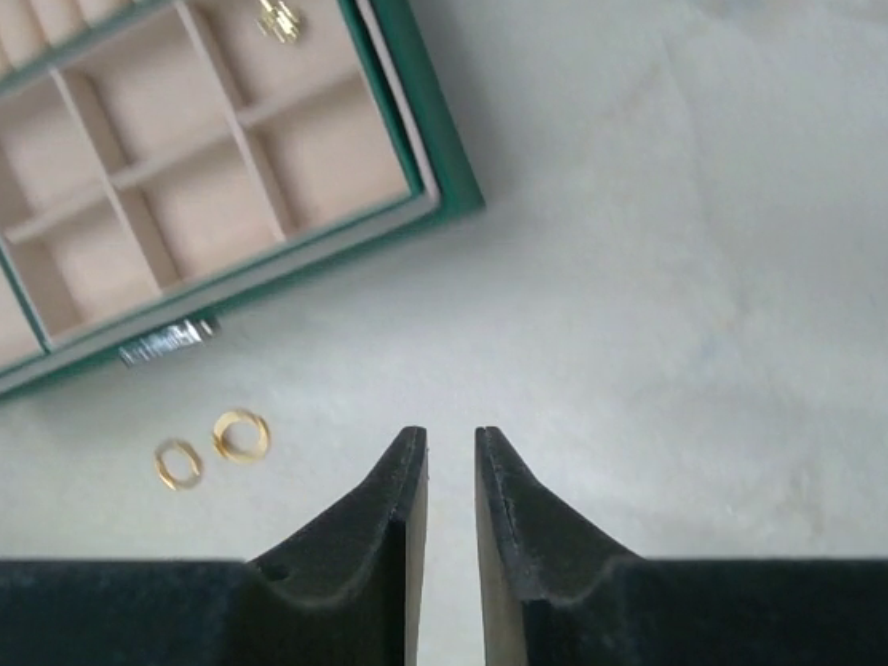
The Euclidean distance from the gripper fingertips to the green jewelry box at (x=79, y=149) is 7.2 inches.
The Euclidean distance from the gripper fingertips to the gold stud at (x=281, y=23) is 5.9 inches.
